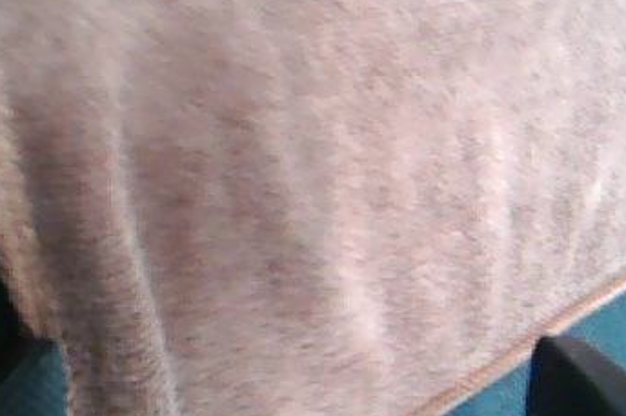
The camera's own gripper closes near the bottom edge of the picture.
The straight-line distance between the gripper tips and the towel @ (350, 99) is 6.1 centimetres.
